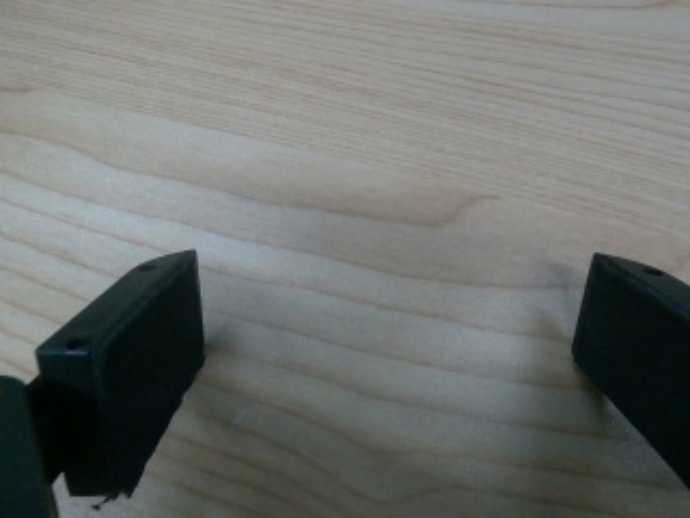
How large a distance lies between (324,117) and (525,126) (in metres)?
0.056

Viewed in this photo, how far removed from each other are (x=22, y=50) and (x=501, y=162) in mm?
150

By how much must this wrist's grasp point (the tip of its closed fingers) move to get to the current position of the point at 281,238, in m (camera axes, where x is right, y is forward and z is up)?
(-0.024, 0.002, 0.011)

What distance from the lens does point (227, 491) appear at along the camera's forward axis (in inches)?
3.51

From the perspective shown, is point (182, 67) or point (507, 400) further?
point (182, 67)

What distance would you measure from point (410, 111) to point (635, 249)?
0.068m

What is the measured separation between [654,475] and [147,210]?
126mm

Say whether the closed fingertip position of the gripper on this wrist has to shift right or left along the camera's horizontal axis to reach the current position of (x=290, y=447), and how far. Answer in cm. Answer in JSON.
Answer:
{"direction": "left", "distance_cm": 1.9}

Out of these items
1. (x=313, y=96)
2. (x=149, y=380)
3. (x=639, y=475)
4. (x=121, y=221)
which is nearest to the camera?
(x=149, y=380)

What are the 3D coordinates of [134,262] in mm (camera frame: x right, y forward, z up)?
(-50, 111, -1)

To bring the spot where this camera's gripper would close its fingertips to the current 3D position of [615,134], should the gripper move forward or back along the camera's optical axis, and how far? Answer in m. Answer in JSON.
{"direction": "forward", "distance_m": 0.018}

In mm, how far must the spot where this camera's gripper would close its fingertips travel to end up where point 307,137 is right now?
47

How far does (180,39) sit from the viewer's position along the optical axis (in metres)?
0.148

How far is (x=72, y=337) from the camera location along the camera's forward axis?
0.198ft

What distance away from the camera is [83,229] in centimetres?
11.5

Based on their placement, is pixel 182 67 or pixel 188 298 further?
pixel 182 67

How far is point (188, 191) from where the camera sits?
0.397 ft

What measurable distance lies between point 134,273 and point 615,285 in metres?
0.082

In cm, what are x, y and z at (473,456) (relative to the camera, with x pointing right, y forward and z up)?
(2.5, 9.2, -3.9)

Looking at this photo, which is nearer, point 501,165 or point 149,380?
point 149,380

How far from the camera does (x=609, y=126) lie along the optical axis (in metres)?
0.132

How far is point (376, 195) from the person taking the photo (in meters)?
0.121

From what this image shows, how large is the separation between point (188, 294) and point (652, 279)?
0.078 metres

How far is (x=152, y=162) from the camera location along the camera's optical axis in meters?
0.125

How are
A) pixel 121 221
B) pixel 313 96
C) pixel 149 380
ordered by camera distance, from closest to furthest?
pixel 149 380 < pixel 121 221 < pixel 313 96

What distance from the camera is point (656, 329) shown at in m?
0.071

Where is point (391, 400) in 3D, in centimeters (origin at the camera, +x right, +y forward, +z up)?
(1.0, 9.7, -2.9)
